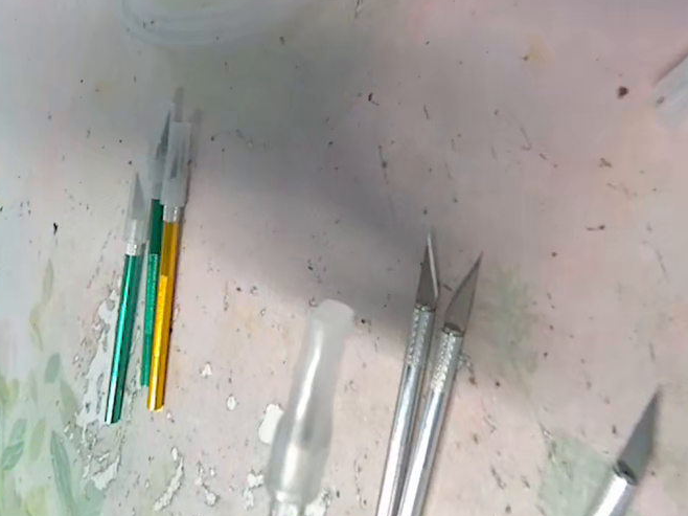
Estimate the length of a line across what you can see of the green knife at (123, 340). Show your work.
Physical size ≈ 12.7 cm
Edges: (113, 423), (142, 189)
Size in the image = √((142 − 113)² + (423 − 189)²) = 236 px
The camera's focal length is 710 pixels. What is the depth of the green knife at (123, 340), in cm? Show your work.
Depth = focal length × physical size ÷ size in the image = 710 × 12.7 ÷ 236 = 38.2 cm
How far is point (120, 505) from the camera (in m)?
0.403
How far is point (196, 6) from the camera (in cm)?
36.9
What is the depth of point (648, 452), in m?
0.205
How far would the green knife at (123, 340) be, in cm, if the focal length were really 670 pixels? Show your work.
Depth = focal length × physical size ÷ size in the image = 670 × 12.7 ÷ 236 = 36.1 cm
